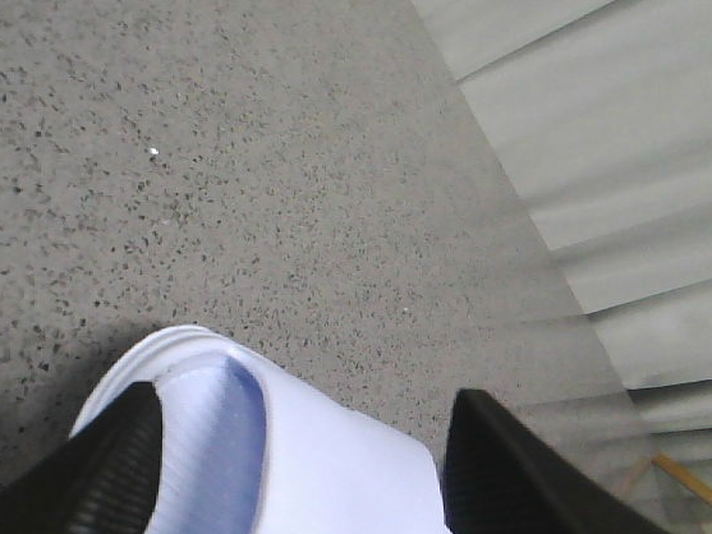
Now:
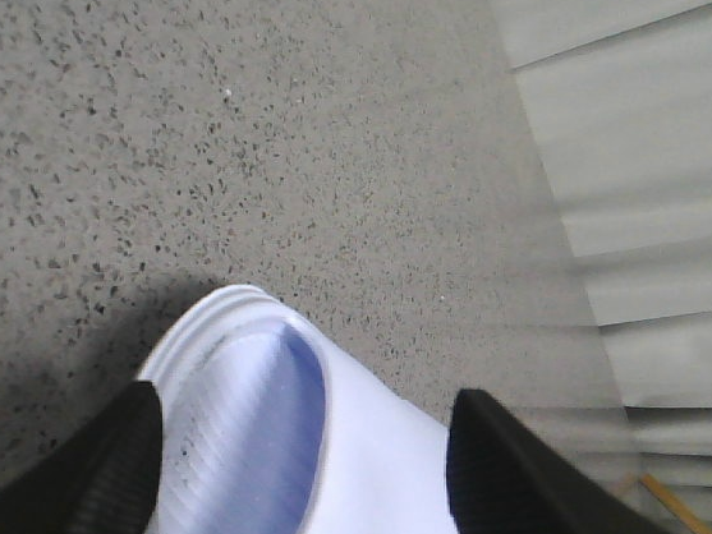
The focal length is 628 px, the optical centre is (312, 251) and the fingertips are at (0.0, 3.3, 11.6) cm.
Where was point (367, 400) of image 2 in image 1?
[313, 415]
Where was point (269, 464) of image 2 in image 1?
[229, 489]
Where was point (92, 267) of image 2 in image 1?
[33, 330]
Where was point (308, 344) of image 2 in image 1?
[250, 372]
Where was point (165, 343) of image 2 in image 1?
[99, 389]
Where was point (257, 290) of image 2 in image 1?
[198, 328]
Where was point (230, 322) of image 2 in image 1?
[163, 362]
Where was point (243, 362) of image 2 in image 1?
[188, 396]
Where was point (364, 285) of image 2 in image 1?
[319, 308]
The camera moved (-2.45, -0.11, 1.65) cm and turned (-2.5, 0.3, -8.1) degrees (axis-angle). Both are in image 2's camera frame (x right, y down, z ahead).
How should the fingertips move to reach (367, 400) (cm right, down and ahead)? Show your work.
Same point in image 1: (313, 415)
Lens distortion: small
Corrected for the turn = (313, 415) rotated by (2.5, -0.3, 8.1) degrees = (289, 384)
Disparity in x = 289 - 367 = -78 px
Pixels from centre = 289 - 312 = -23 px
Depth = (focal length · move right - pixels from centre · move ahead) / disparity = (628 · (-2.45) - (-23) · 1.65) / (-78) = (-1538.6 - (-37.95)) / (-78) = -1500.65 / (-78) = 19.2 cm
Right of the camera = (x - centre x) · depth / focal length = (367 - 312) · 19.2 / 628 = 1.7 cm
Down from the camera = (y - centre y) · depth / focal length = (400 - 251) · 19.2 / 628 = 4.6 cm
Offset = (right, down, depth) - fingertips = (1.7, 4.6, 19.2) - (0.0, 3.3, 11.6) = (1.7, 1.3, 7.6) cm
If I closed now, would that point be between the fingertips? no
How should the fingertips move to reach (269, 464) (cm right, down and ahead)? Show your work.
Same point in image 1: (229, 489)
Lens distortion: small
Corrected for the turn = (229, 489) rotated by (2.5, -0.3, 8.1) degrees = (197, 444)
Disparity in x = 197 - 269 = -72 px
Pixels from centre = 197 - 312 = -115 px
Depth = (focal length · move right - pixels from centre · move ahead) / disparity = (628 · (-2.45) - (-115) · 1.65) / (-72) = (-1538.6 - (-189.75)) / (-72) = -1348.85 / (-72) = 18.7 cm
Right of the camera = (x - centre x) · depth / focal length = (269 - 312) · 18.7 / 628 = -1.3 cm
Down from the camera = (y - centre y) · depth / focal length = (464 - 251) · 18.7 / 628 = 6.3 cm
Offset = (right, down, depth) - fingertips = (-1.3, 6.3, 18.7) - (0.0, 3.3, 11.6) = (-1.3, 3.0, 7.1) cm
If I closed now, would that point be between the fingertips? no
